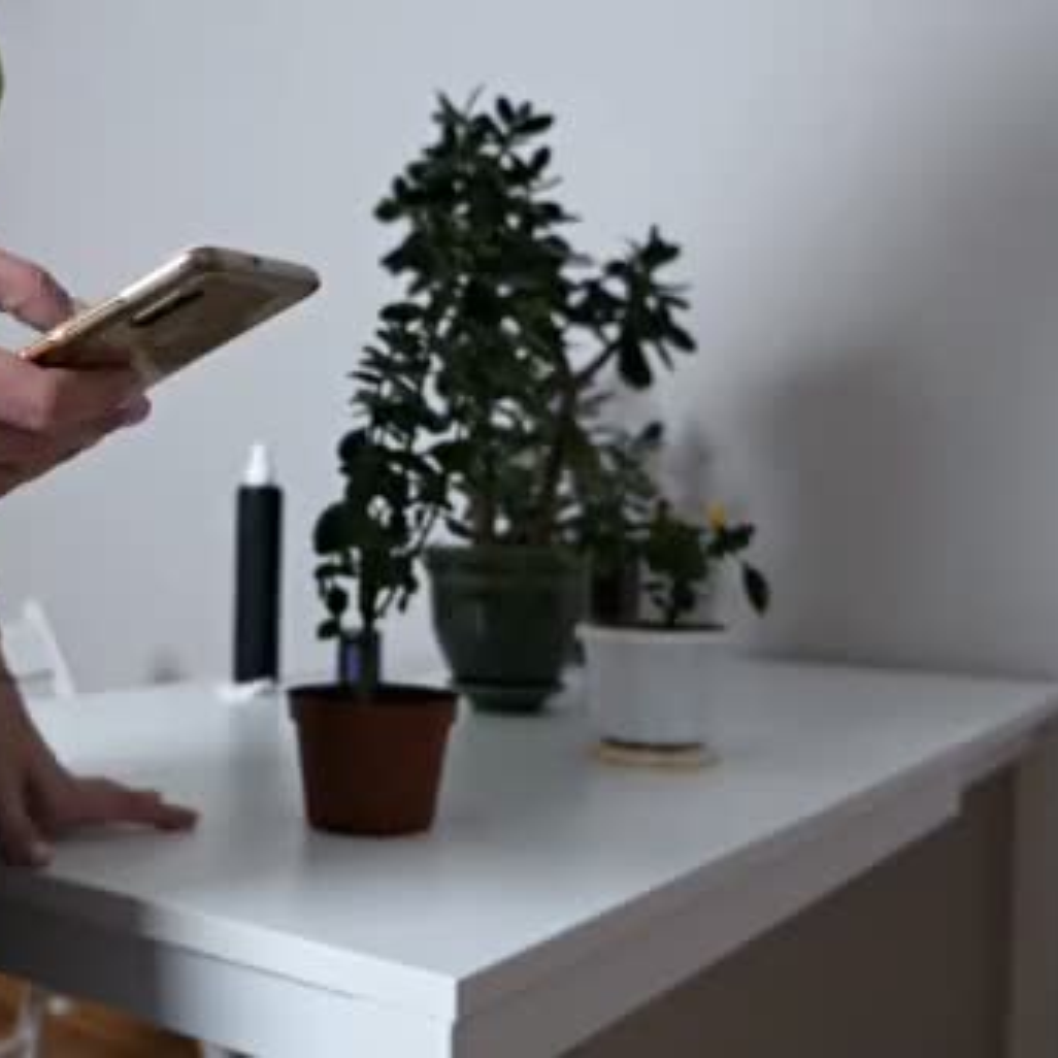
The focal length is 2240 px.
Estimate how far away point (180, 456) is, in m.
2.720
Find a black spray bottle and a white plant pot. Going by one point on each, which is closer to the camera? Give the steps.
Black spray bottle: pixel (258, 570), depth: about 199.2 cm
White plant pot: pixel (654, 685), depth: about 150.1 cm
Depths: 150.1 < 199.2
Answer: white plant pot
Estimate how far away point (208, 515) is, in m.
2.689
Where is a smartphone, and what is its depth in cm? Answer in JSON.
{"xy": [177, 313], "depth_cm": 97.4}
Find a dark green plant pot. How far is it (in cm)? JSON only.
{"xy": [505, 620], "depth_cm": 173.4}
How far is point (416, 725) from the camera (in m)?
1.275
